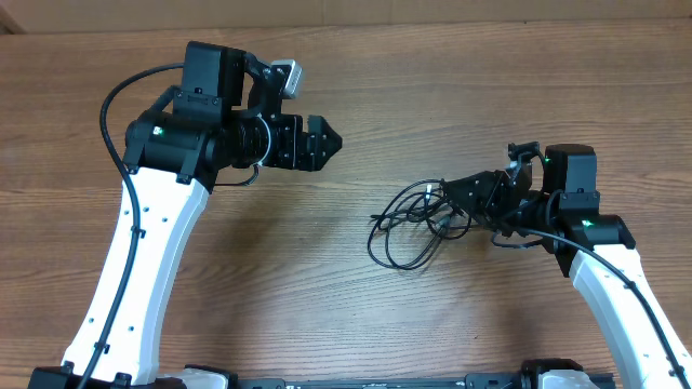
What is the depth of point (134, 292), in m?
0.403
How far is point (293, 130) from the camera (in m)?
0.576
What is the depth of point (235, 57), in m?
0.508
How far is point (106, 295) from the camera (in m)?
0.403
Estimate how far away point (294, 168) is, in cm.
58.3
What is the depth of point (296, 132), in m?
0.578
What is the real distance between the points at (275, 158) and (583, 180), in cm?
37.7
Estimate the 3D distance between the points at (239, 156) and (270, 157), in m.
0.049
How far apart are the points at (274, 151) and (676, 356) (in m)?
0.453
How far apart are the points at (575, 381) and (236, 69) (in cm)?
56.4
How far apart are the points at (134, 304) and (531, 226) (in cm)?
50.3
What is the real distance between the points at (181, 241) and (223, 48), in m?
0.194
